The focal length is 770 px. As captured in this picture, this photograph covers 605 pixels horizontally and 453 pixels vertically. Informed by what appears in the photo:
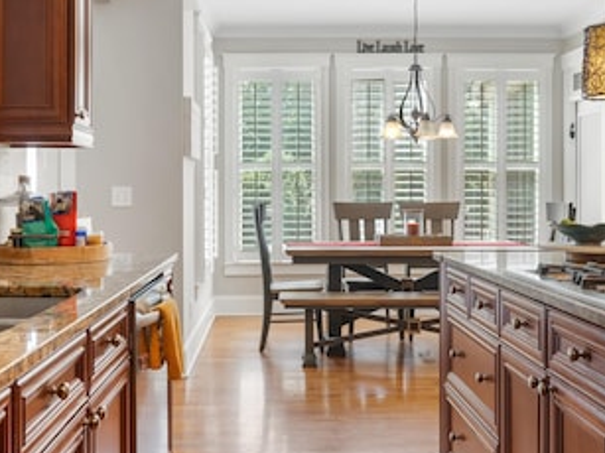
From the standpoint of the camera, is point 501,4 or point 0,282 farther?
point 501,4

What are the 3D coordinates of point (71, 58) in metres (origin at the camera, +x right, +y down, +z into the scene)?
(-0.81, -0.59, 2.67)

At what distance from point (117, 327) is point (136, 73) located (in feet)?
10.4

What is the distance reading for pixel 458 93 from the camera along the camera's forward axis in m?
7.50

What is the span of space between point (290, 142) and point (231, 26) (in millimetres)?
1258

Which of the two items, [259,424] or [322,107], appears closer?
[259,424]

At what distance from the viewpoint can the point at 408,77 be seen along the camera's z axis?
7411 mm

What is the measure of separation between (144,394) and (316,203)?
510 cm

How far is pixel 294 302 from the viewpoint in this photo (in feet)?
16.9

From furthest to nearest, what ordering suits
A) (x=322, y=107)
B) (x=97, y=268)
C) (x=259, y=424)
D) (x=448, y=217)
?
(x=322, y=107)
(x=448, y=217)
(x=259, y=424)
(x=97, y=268)

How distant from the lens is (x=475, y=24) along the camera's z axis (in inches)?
291

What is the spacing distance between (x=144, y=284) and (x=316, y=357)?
10.1ft

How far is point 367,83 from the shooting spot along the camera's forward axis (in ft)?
24.3

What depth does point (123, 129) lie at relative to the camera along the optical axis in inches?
193

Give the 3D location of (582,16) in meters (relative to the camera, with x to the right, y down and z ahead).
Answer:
(2.54, -1.91, 6.93)

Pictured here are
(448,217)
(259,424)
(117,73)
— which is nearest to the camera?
(259,424)

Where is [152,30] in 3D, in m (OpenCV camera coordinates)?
(-0.97, -1.27, 4.92)

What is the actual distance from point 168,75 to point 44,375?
12.3 feet

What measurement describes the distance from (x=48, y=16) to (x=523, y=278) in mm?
1799

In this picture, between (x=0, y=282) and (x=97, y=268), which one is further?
(x=97, y=268)

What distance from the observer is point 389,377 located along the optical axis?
498 centimetres

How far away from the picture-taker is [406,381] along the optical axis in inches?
192

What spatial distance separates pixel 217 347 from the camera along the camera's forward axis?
230 inches
